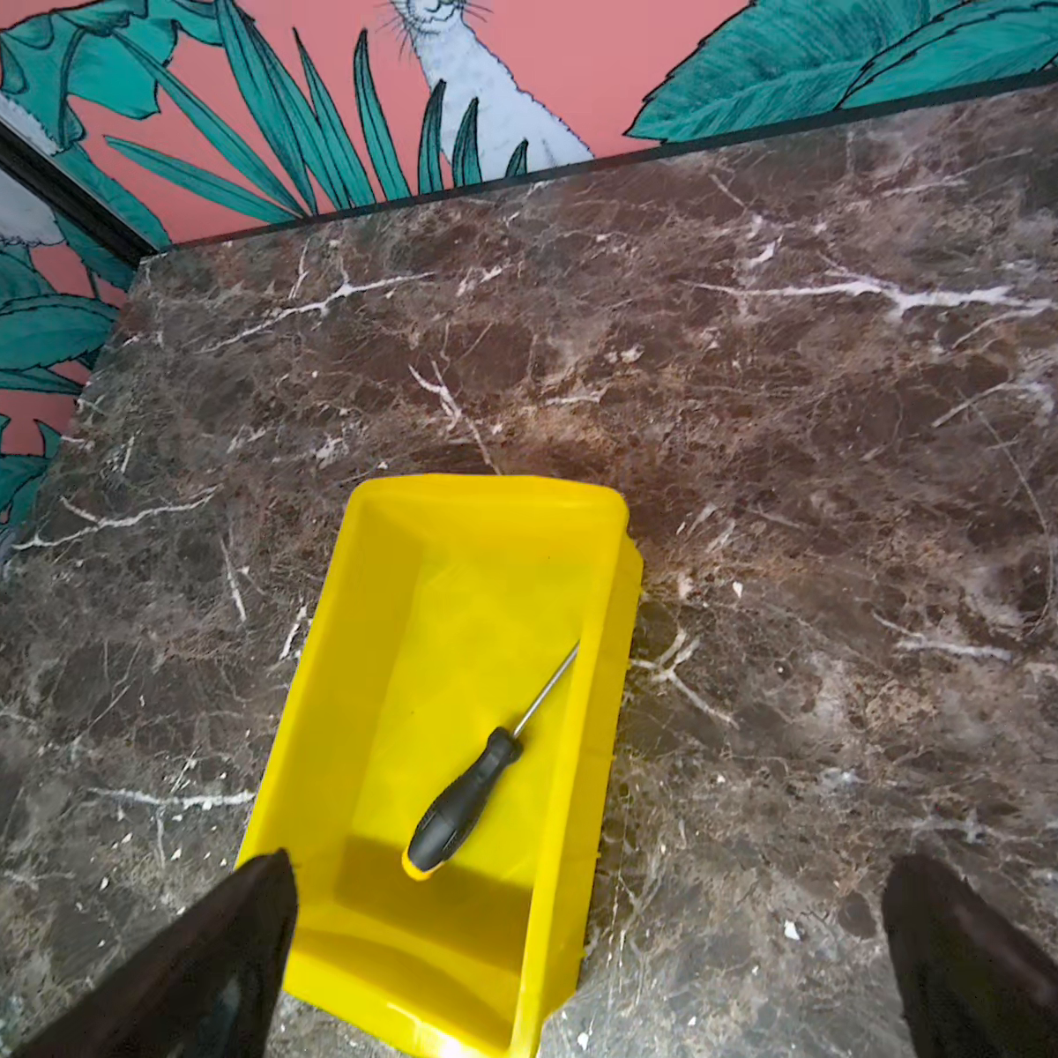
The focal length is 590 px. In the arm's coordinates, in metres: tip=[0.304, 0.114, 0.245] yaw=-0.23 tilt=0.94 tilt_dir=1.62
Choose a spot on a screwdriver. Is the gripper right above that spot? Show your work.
Screwdriver: at (453, 813)
Spot straight below the gripper: (746, 848)
Gap right in the image: about -0.150 m
Gap up in the image: about 0.017 m
Image right, in the arm's axes = (cos(yaw), sin(yaw)) = (cos(-0.23), sin(-0.23)) = (0.974, -0.228)
Image up, in the arm's axes = (-sin(yaw), cos(yaw)) = (0.228, 0.974)
Move = gap right * image right + gap up * image up = -0.150 * (0.974, -0.228) + 0.017 * (0.228, 0.974) = (-0.142, 0.051) m
Target = tip + move = (0.304, 0.114) + (-0.142, 0.051) = (0.162, 0.165) m
Distance to move = sqrt((-0.142)^2 + 0.051^2) = 0.151 m
Lined up (within 0.02 m)? 0.151 >= 0.02, so no
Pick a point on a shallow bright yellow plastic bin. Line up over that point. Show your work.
Shallow bright yellow plastic bin: at (482, 570)
Spot straight below the gripper: (746, 848)
Gap right in the image: about -0.152 m
Gap up in the image: about 0.157 m
Image right, in the arm's axes = (cos(yaw), sin(yaw)) = (cos(-0.23), sin(-0.23)) = (0.974, -0.228)
Image up, in the arm's axes = (-sin(yaw), cos(yaw)) = (0.228, 0.974)
Move = gap right * image right + gap up * image up = -0.152 * (0.974, -0.228) + 0.157 * (0.228, 0.974) = (-0.112, 0.188) m
Target = tip + move = (0.304, 0.114) + (-0.112, 0.188) = (0.192, 0.302) m
Distance to move = sqrt((-0.112)^2 + 0.188^2) = 0.219 m
Lined up before the move (within 0.02 m)? 0.219 >= 0.02, so no
